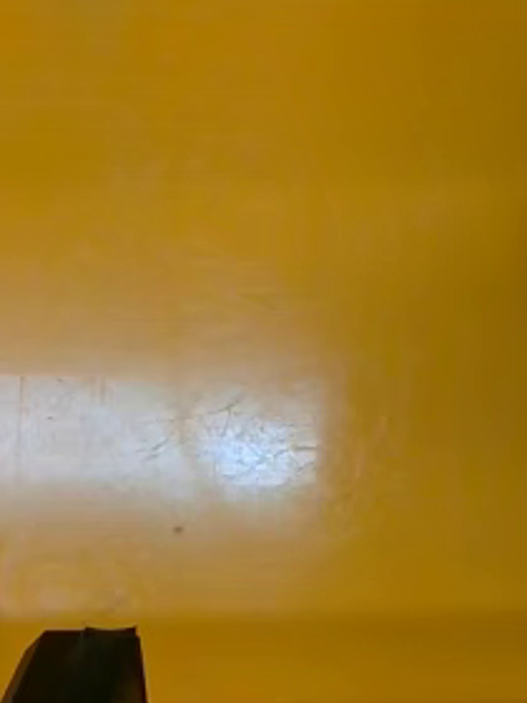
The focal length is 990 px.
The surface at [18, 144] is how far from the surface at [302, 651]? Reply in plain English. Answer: About 184 mm apart.
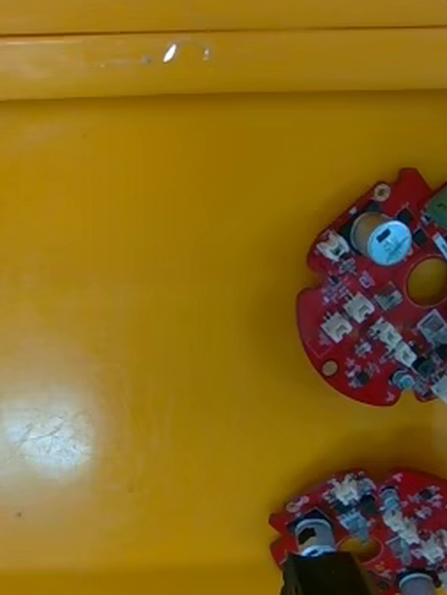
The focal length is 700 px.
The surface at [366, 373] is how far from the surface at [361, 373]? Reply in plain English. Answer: About 2 mm apart.
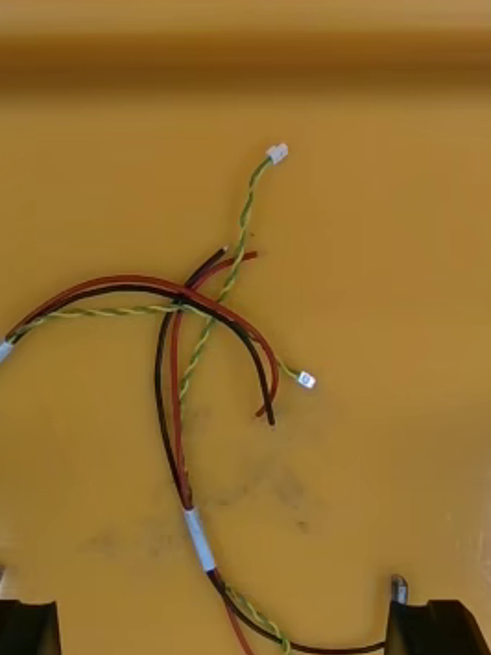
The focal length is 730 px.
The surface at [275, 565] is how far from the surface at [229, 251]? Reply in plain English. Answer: About 112 mm apart.
